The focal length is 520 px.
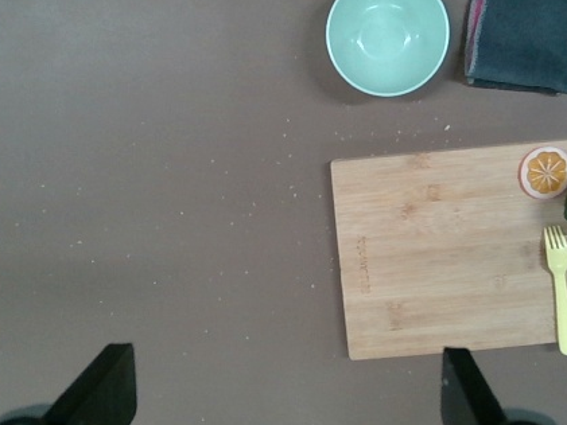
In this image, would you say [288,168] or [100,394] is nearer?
[100,394]

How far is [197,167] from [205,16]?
0.542 ft

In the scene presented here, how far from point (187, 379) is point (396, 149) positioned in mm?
375

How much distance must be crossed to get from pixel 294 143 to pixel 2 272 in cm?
38.1

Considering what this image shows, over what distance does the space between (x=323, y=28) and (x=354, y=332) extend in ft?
1.133

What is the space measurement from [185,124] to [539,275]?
1.418 ft

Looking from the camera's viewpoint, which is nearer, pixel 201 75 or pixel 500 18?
pixel 500 18

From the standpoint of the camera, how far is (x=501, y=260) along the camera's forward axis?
0.572 meters

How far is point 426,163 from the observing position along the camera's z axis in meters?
0.554

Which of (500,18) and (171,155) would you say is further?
(171,155)

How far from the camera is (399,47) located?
52.7cm

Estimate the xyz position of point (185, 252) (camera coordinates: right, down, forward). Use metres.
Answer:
(-0.113, 0.045, 0.622)

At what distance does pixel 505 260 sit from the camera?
57.2 cm

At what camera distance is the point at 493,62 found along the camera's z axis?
0.515 metres

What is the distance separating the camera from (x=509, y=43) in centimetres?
51.0

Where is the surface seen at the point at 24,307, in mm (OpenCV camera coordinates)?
(-308, 112, 660)

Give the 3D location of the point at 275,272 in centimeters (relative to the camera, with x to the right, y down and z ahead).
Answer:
(-0.8, 6.9, 61.7)

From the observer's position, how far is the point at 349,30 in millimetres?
521

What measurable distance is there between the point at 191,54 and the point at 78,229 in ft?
0.797

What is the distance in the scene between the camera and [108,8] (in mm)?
560

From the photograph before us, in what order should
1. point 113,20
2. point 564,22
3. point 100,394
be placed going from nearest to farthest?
point 100,394 < point 564,22 < point 113,20

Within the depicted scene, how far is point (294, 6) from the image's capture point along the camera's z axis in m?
0.540

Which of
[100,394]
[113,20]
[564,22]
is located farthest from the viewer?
[113,20]
